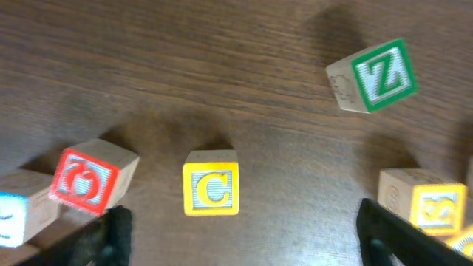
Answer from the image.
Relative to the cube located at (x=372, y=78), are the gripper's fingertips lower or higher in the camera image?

Lower.

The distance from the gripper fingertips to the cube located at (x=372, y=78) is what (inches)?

About 3.9 in.

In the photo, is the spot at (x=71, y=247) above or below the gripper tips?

Below.

